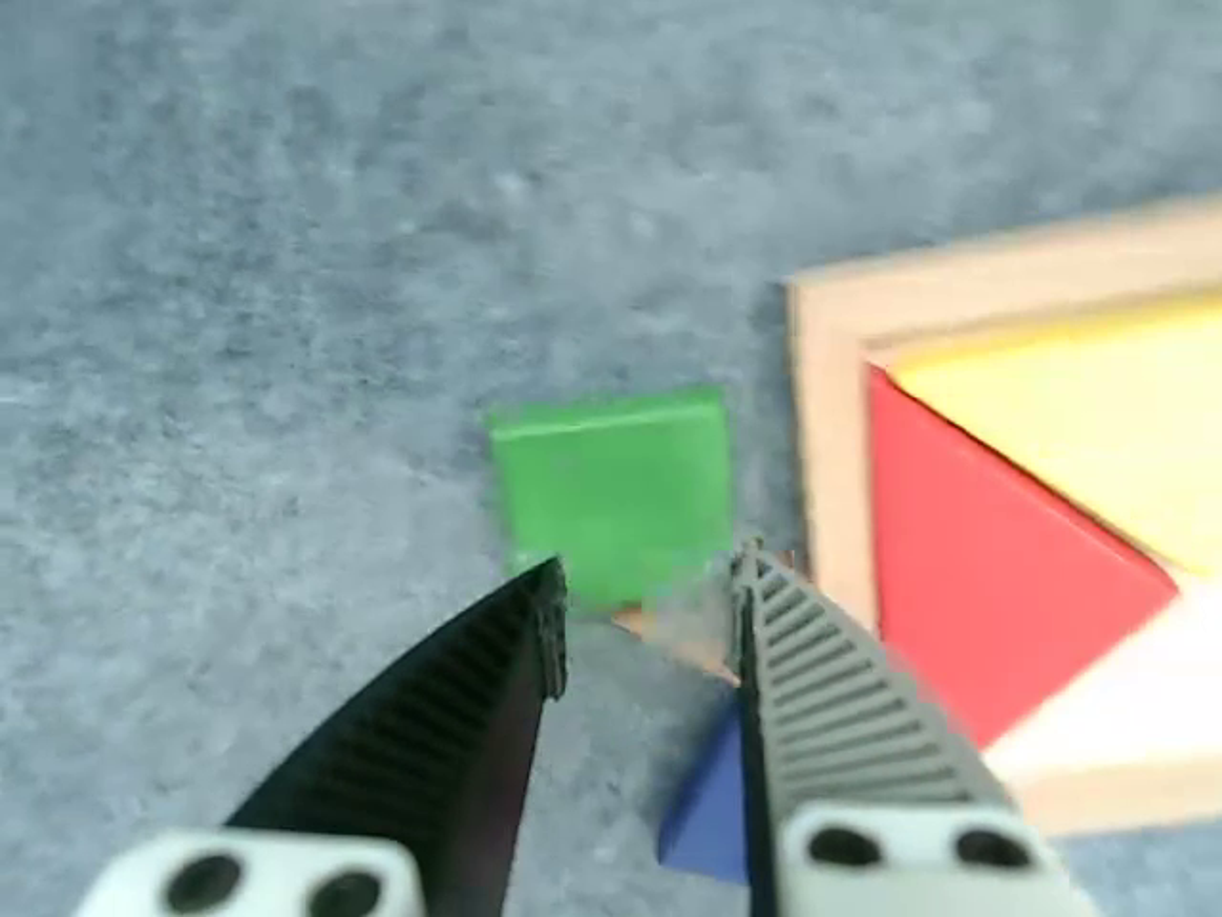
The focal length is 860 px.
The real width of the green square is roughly 1.5 inches.
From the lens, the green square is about 5.3 inches away.
